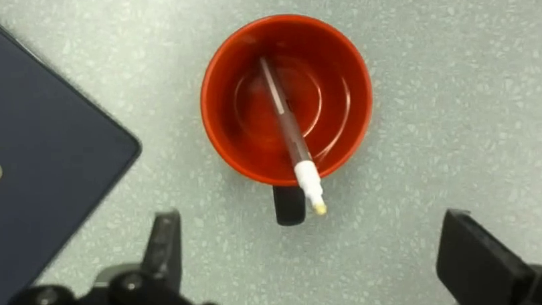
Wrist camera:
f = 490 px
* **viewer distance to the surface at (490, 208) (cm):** 36
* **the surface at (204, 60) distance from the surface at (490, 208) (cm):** 22
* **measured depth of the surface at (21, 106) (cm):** 33
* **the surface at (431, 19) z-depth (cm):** 34
